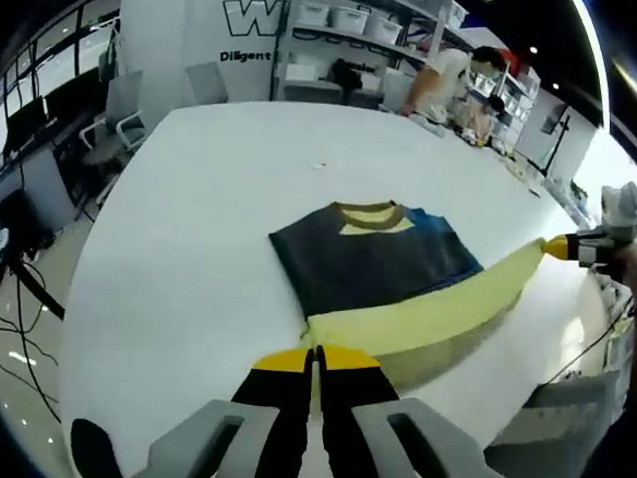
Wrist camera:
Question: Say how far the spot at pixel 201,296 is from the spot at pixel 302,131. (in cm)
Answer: 55.1 centimeters

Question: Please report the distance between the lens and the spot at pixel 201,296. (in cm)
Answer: 24.3 centimeters

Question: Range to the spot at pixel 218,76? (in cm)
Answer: 146.8 centimeters

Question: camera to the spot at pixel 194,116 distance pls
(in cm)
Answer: 66.8 centimeters

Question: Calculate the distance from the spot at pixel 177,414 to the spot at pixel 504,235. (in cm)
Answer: 71.4 centimeters

